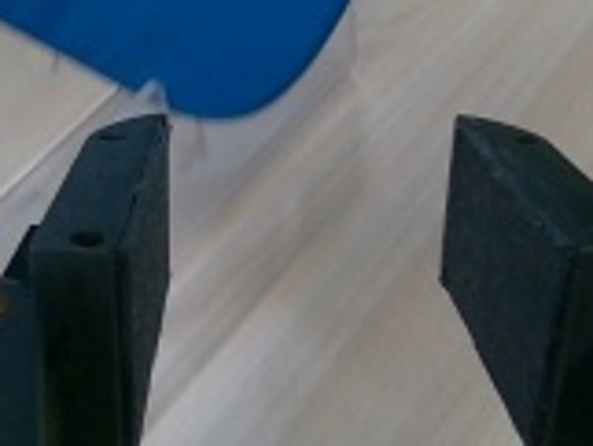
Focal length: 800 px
Operator: Compared with the surface at (462, 152), is the surface at (68, 440) closer to the camera? Reply YES or NO.
Robot: YES
Operator: Could you estimate how much farther the surface at (454, 234) is from the camera than the surface at (502, 304)?
Robot: 0.020 meters
Operator: Does the surface at (425, 300) or the surface at (517, 215) sit farther from the camera?
Robot: the surface at (425, 300)
Operator: camera to the surface at (90, 145) distance pls
Robot: 0.102 meters
Operator: Taking depth into account, what's the distance between the surface at (462, 152) and the surface at (68, 440)?
Robot: 0.063 meters
